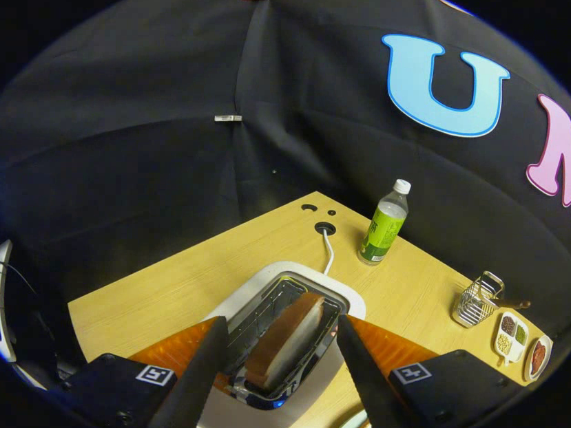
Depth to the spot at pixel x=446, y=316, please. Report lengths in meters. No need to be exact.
0.34

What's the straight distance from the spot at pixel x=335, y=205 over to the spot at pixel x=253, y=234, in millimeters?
300

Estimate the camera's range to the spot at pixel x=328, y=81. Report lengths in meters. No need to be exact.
0.57

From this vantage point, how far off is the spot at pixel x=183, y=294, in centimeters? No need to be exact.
35

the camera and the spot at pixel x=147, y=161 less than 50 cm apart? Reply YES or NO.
NO.

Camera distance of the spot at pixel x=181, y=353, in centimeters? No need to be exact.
8

